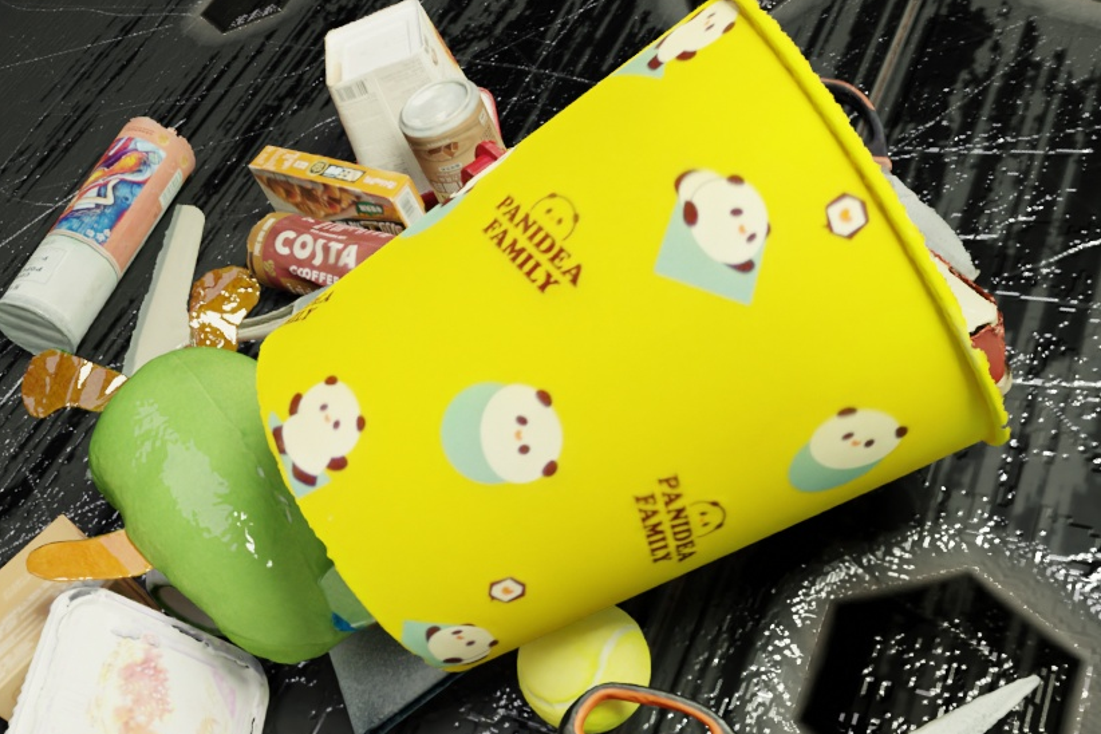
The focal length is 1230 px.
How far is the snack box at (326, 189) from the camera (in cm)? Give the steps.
Endpoints: (251, 171), (425, 211)
Real size ≈ 13.2 cm
Size in the image = √((425 − 251)² + (211 − 171)²) = 179 px
Depth = focal length × real size ÷ size in the image = 1230 × 13.2 ÷ 179 = 90.7 cm
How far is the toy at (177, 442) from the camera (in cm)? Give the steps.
Endpoints: (214, 272), (341, 640)
Real size ≈ 21.4 cm
Size in the image = √((341 − 214)² + (640 − 272)²) = 389 px
Depth = focal length × real size ÷ size in the image = 1230 × 21.4 ÷ 389 = 67.7 cm
